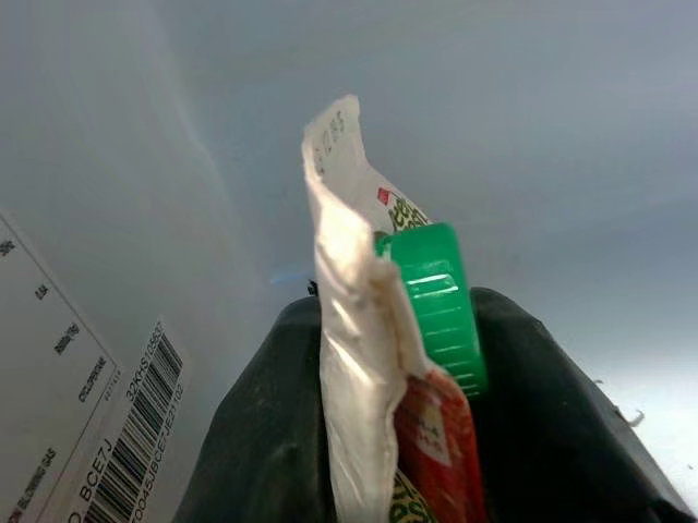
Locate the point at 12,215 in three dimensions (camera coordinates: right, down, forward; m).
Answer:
(-0.059, -0.008, 0.076)

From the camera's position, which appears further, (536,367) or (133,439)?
(133,439)

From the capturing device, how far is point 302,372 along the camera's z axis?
62mm

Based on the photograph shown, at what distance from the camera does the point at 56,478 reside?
0.072 m

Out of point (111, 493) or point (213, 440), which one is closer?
point (213, 440)

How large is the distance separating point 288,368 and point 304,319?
12 millimetres

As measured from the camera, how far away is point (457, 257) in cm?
6.7

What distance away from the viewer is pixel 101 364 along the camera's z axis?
0.281ft

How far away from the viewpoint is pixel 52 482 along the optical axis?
72mm

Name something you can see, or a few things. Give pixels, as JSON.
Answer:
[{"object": "green-capped sauce pouch", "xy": [371, 360]}]

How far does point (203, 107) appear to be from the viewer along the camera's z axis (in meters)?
0.133

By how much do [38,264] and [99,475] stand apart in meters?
0.039

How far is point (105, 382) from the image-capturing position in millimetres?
85

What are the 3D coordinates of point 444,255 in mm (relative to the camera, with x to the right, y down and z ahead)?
(14, -1, 67)

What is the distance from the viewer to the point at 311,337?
0.069 meters
